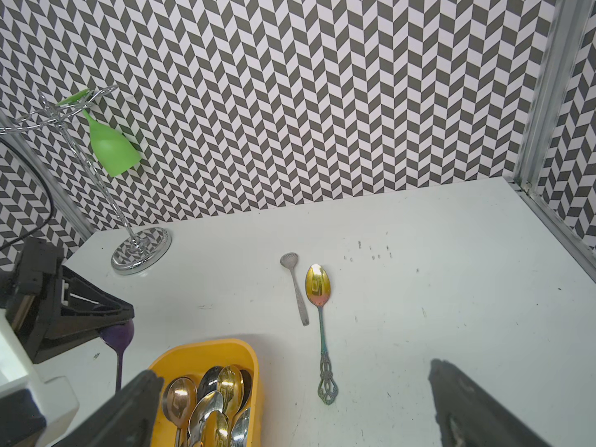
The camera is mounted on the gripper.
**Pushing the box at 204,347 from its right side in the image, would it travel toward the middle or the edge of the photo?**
the edge

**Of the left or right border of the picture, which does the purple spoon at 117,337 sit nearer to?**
left

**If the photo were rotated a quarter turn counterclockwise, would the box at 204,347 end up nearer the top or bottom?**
bottom

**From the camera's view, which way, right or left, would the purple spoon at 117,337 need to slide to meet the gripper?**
right

